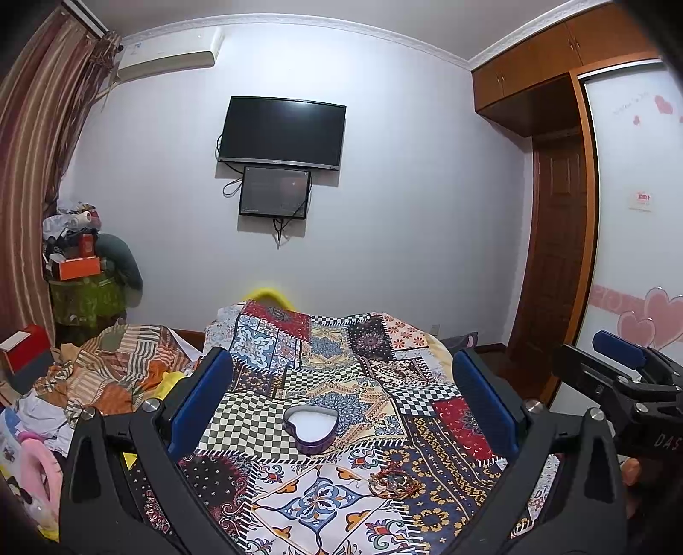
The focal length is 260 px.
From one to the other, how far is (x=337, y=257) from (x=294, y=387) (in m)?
1.12

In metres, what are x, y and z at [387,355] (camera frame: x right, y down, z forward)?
(0.150, 0.268, 0.842)

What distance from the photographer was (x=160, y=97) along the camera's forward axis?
3.817ft

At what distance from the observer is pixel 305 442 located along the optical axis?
357 millimetres

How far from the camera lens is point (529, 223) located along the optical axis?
184.7 centimetres

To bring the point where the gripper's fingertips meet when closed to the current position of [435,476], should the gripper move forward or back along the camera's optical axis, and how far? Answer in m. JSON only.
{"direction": "forward", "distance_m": 0.141}

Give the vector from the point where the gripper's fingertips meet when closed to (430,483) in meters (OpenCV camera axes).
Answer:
(0.120, 0.247, 0.125)

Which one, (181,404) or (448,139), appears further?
(448,139)

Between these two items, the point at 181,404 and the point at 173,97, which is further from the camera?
the point at 173,97

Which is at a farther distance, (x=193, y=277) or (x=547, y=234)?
(x=547, y=234)

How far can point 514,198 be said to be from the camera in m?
1.85

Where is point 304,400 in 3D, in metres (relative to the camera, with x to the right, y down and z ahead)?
(-0.082, 0.267, 0.512)

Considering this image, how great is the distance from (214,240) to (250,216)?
10.70 inches

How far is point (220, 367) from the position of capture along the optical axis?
0.10m

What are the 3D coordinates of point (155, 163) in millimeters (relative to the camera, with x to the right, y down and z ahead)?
(-1212, -721, 1266)

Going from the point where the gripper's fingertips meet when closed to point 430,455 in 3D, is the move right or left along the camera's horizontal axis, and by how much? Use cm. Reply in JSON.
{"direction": "right", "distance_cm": 13.6}

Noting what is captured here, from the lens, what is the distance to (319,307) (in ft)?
5.51

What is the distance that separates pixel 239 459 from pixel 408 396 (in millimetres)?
358

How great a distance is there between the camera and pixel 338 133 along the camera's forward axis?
142.5cm

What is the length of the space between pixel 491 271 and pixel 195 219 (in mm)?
2212

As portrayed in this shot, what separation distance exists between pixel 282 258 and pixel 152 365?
990 millimetres

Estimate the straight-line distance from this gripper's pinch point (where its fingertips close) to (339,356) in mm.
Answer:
714

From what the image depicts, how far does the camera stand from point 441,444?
1.165ft

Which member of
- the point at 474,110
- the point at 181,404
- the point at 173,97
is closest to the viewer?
the point at 181,404

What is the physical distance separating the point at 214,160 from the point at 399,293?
4.923 feet

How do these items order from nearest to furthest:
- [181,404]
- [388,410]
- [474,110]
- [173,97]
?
1. [181,404]
2. [388,410]
3. [173,97]
4. [474,110]

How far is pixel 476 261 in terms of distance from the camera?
186.5 cm
